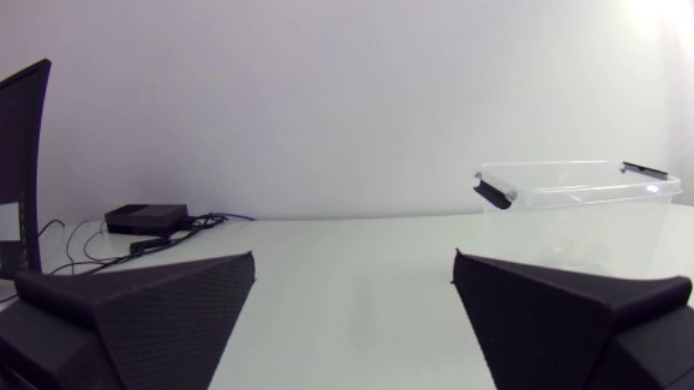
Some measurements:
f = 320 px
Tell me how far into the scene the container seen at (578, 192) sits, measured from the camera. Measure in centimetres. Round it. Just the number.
26
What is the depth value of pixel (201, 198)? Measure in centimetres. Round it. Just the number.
83
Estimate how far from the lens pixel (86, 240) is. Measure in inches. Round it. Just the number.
26
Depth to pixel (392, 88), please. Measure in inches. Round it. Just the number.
29
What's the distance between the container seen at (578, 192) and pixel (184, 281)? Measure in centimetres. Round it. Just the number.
33
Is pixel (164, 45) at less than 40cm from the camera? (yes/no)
no
